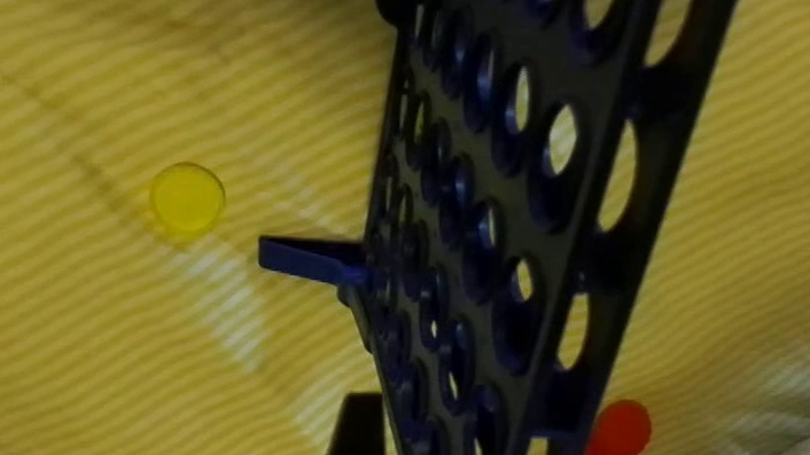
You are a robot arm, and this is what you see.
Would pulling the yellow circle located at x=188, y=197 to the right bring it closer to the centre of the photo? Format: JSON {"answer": "yes"}
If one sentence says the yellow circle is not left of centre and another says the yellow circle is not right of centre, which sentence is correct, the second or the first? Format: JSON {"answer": "the second"}
